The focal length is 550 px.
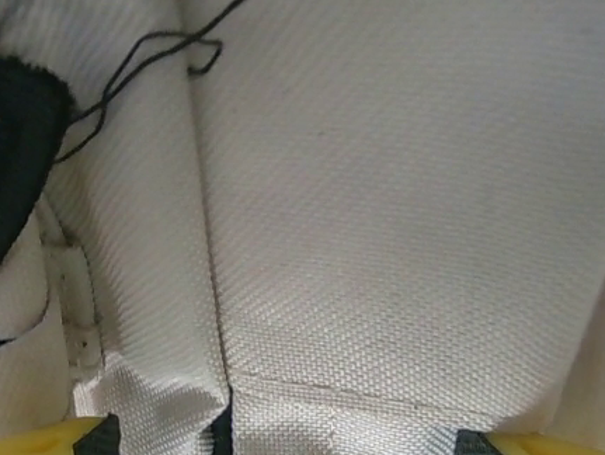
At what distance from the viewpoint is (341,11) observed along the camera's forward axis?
0.07 m

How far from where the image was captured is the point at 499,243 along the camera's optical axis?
77 millimetres

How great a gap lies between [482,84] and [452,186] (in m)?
0.01

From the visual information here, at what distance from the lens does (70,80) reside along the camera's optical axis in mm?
73

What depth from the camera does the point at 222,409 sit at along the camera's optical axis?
0.301 ft

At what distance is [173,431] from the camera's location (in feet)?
0.30

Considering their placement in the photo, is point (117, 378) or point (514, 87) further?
point (117, 378)

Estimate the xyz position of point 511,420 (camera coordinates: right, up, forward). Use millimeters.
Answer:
(32, -29, 84)

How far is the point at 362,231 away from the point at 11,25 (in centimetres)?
5.4

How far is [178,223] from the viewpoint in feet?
0.27

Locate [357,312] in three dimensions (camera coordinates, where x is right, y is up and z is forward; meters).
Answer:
(0.008, -0.013, 0.083)

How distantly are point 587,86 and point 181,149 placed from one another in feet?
0.17

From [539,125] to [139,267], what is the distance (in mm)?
59

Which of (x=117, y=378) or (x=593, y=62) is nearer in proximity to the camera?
(x=593, y=62)

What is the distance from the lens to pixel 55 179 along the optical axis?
80 mm

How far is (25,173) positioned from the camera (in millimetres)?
71

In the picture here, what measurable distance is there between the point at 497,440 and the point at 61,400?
6.9 cm

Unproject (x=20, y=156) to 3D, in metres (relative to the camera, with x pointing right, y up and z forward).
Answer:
(-0.037, 0.009, 0.070)

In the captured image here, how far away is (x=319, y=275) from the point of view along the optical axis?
8.2 cm
